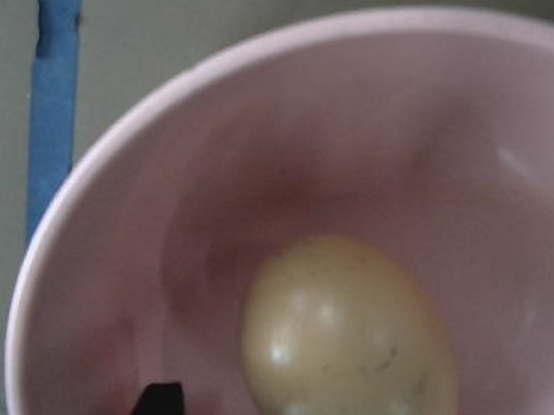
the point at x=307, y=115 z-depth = 13.2cm
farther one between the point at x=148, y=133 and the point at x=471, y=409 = The point at x=471, y=409
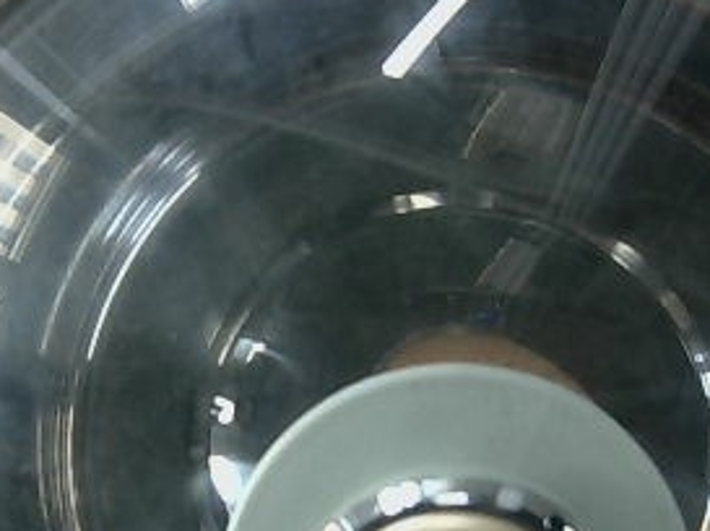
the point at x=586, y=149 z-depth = 26.4cm
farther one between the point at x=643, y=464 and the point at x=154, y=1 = The point at x=154, y=1
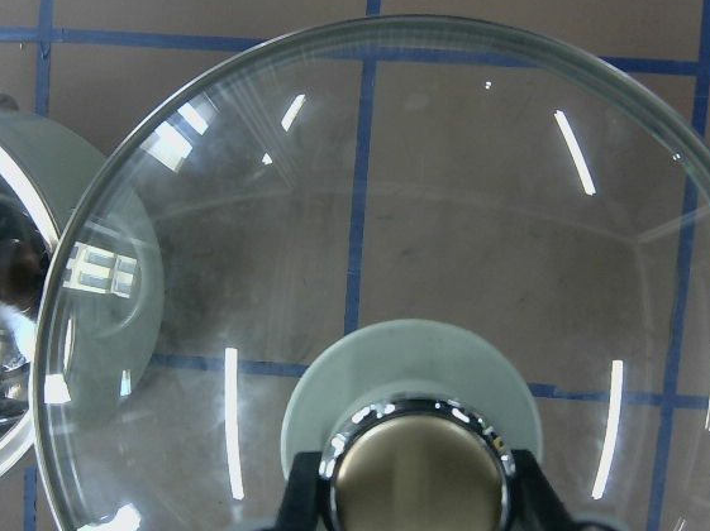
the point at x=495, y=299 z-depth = 39.8cm
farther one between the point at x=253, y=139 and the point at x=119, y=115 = The point at x=119, y=115
